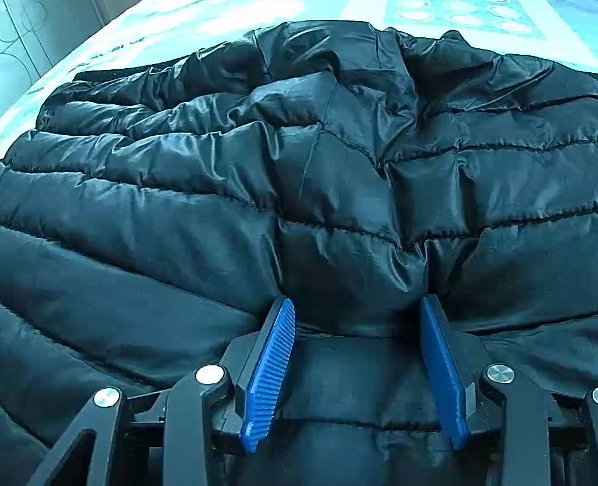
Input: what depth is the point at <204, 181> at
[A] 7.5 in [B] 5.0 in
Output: B
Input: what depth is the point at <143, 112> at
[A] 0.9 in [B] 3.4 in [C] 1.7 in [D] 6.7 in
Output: D
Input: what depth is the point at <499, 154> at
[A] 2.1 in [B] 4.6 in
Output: B
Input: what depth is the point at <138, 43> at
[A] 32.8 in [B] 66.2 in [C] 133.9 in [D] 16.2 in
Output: D
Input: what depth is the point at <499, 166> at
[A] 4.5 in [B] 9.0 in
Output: A
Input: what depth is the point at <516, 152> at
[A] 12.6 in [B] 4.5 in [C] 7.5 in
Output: B
